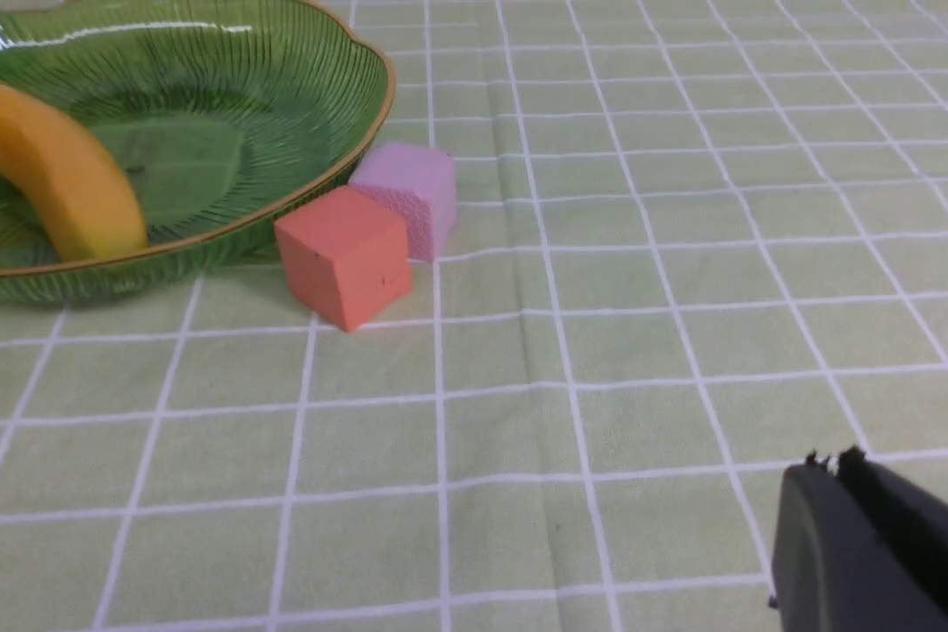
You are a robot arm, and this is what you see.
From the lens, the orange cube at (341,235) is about 12.4 inches away.
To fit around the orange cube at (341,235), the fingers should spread 2.2 inches.
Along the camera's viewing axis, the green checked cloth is 14.2 inches out.
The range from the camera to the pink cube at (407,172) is 13.7 inches.
